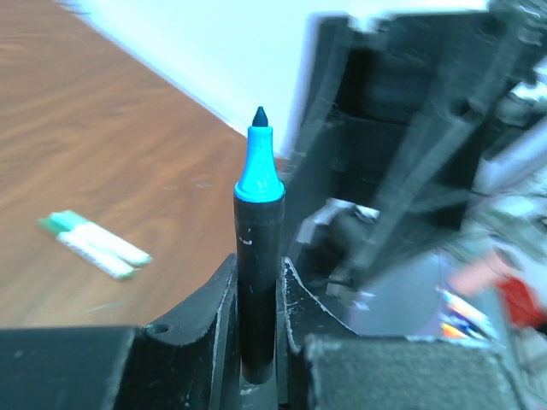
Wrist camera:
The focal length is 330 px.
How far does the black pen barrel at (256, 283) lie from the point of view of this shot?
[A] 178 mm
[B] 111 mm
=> [B] 111 mm
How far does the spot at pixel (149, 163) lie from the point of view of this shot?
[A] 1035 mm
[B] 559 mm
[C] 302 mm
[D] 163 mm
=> [B] 559 mm
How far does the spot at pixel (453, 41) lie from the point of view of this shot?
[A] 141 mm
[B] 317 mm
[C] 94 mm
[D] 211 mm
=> [A] 141 mm
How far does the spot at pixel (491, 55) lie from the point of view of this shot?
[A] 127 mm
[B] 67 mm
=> [A] 127 mm
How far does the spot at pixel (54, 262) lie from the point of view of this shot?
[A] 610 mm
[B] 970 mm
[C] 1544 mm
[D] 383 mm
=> [D] 383 mm
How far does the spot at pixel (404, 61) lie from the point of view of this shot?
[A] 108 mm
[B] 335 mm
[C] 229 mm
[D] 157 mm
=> [D] 157 mm
